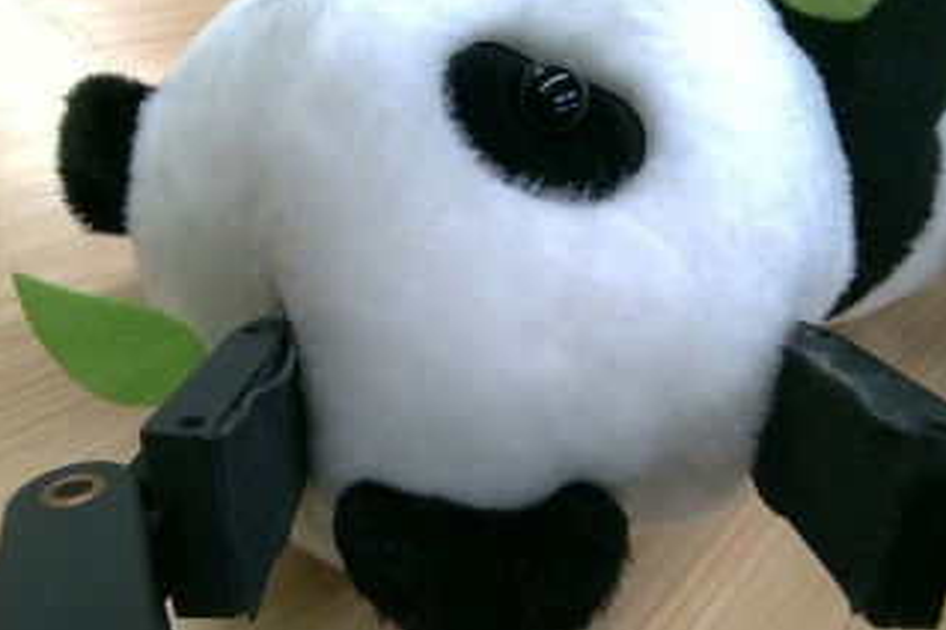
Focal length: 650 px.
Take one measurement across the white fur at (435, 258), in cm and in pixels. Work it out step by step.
Physical span ≈ 12.2 cm
Endpoints: (147, 285), (849, 221)
Apparent span = √((849 - 147)² + (285 - 221)²) = 705 px
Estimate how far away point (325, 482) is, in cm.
8.9
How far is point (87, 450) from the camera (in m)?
0.138
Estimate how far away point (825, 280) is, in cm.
9.9
